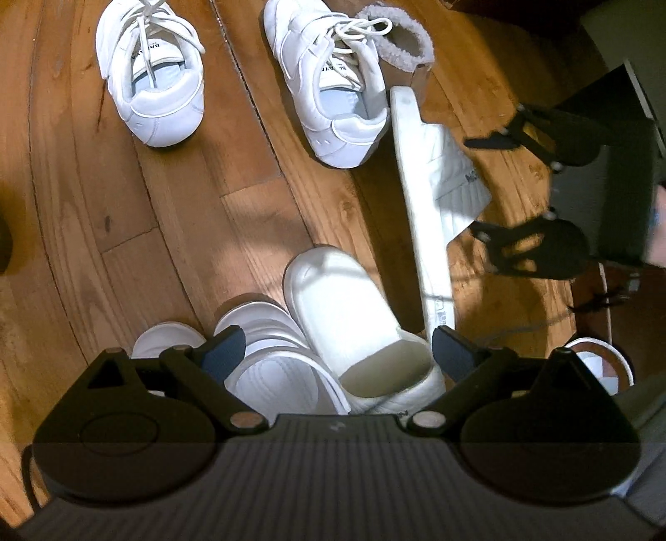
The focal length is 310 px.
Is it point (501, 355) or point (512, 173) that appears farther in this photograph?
point (512, 173)

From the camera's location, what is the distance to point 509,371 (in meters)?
0.078

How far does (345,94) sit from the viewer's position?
0.285 meters

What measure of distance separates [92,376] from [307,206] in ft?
0.877

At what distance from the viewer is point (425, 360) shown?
33.0 cm

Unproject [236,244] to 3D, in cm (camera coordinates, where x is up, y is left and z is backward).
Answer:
(2.3, 9.6, -28.6)

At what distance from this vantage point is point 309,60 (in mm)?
251

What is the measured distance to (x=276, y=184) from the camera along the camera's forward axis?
30.4 cm

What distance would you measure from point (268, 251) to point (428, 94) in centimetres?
31.3

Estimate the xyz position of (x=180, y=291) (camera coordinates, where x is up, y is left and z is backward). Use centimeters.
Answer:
(-2.1, 14.6, -26.5)

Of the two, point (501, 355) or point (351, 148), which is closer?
point (501, 355)

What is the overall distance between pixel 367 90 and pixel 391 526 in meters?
0.335

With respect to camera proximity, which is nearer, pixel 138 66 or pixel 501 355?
pixel 501 355

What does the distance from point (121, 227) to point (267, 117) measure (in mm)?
190

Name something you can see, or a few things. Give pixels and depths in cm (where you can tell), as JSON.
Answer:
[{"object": "white ridged slide", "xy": [270, 366]}, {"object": "cream slide", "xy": [345, 316], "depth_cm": 31.4}]

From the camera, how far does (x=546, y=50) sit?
0.586 metres

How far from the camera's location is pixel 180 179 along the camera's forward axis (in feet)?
0.886

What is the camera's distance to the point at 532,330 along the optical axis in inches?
17.05
